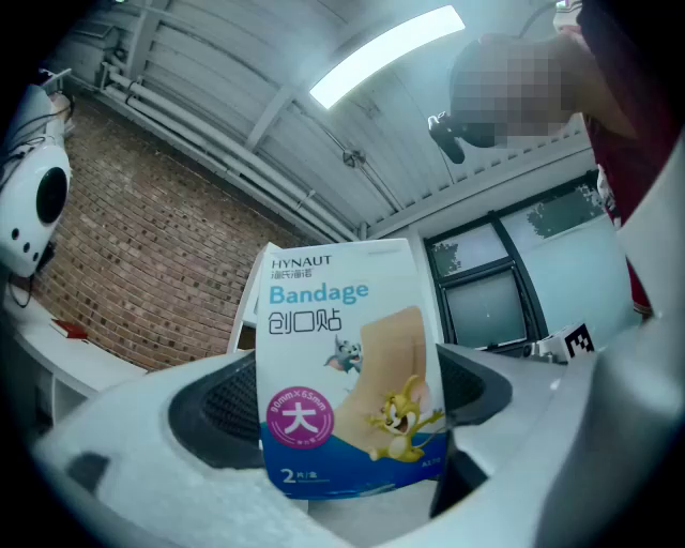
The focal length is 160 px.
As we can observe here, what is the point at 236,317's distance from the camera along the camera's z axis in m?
1.052

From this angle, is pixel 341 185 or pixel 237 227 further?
pixel 341 185

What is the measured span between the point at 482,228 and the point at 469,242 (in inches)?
10.31

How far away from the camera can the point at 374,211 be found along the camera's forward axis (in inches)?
84.33

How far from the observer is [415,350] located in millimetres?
79

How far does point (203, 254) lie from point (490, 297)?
8.903ft

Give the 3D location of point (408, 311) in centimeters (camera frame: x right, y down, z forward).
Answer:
(3.6, 2.3, 8.8)

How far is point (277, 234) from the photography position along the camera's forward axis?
169.0 centimetres

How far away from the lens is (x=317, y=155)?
1.486m

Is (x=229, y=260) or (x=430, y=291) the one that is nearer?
(x=229, y=260)

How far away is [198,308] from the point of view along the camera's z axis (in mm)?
938

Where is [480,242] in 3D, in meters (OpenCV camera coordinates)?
(1.626, -0.362, 1.609)

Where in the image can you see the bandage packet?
(348,375)

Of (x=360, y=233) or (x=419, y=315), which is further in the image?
(x=360, y=233)

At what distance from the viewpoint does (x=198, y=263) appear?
1.012m

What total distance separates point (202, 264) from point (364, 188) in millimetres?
1853

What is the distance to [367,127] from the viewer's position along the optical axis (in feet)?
4.006

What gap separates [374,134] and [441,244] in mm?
1563
